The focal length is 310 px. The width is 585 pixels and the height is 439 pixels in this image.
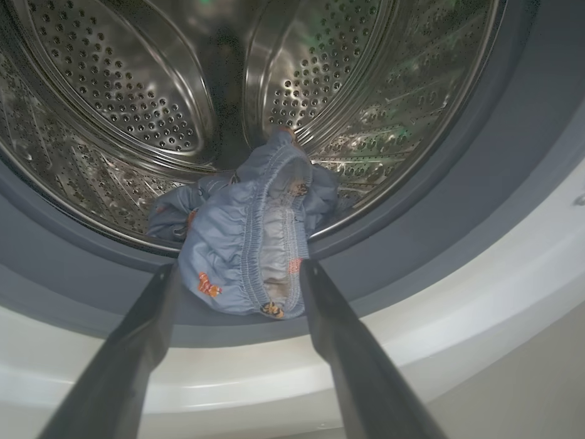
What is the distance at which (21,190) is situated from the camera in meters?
0.165

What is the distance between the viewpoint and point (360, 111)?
0.480 metres

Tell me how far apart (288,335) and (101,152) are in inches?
14.71

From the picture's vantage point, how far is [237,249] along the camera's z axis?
0.680 feet

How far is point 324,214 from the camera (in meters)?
0.300

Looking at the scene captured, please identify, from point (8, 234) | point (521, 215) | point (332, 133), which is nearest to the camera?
point (8, 234)

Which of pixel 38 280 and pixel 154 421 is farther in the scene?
pixel 154 421

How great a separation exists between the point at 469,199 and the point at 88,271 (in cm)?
24.4

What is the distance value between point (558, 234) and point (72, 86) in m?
0.547

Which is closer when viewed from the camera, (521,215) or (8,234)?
(8,234)

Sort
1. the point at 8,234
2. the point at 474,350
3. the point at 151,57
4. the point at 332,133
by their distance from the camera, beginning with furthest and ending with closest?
the point at 332,133 > the point at 151,57 > the point at 474,350 > the point at 8,234

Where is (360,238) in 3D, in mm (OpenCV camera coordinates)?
(55, 16, 260)

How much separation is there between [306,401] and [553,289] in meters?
0.232

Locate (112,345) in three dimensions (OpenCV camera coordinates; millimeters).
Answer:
(-43, 30, 66)

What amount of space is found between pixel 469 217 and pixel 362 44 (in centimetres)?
36.0

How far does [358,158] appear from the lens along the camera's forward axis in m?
0.445

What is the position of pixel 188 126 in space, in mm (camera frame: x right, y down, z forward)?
(-157, -141, 455)

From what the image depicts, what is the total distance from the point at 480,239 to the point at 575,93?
8.7 cm

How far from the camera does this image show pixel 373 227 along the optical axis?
0.259m

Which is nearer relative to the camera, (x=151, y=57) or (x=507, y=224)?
(x=507, y=224)

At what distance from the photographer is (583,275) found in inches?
9.28

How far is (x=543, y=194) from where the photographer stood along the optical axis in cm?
18.5

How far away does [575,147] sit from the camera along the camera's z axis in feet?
0.539
